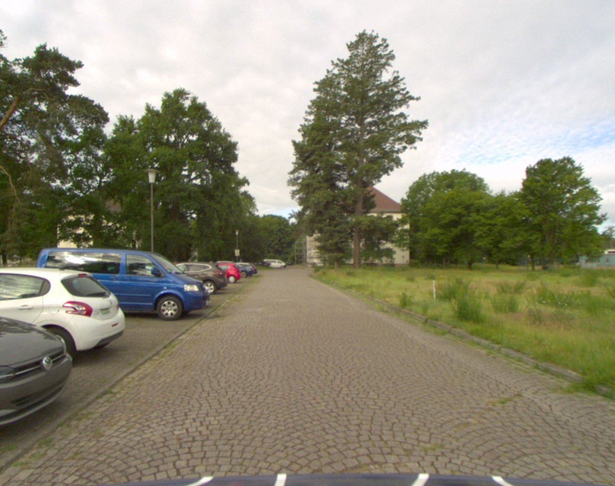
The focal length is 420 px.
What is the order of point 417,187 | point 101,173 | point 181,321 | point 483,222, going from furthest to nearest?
point 417,187 > point 483,222 > point 101,173 > point 181,321

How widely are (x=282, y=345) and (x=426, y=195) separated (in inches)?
2799

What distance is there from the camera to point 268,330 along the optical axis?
993cm

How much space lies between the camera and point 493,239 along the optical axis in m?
56.4

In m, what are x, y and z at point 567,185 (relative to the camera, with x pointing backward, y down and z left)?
(-43.66, -5.63, -25.63)

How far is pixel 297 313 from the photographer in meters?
13.4

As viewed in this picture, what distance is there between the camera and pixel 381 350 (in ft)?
25.9

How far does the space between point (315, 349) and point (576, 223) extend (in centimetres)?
3999

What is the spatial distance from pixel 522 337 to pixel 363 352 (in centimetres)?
313

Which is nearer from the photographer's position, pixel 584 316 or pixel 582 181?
pixel 584 316

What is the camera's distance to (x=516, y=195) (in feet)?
155

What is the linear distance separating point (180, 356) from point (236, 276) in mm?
22968

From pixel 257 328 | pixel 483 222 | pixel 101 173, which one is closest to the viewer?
pixel 257 328

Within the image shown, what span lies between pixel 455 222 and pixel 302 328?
5159 cm

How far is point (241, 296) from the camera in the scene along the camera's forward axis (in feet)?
67.1

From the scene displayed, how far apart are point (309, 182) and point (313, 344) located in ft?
145

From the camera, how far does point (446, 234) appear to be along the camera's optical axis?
58100 millimetres

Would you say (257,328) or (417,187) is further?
(417,187)

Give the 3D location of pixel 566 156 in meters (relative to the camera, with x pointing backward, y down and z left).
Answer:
(-42.65, -8.20, -24.88)

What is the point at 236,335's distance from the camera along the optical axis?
931 centimetres

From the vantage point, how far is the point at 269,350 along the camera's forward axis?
7774mm

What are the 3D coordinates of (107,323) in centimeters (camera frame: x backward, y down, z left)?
(-672, 134, 334)

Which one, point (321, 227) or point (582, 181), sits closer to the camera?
point (582, 181)
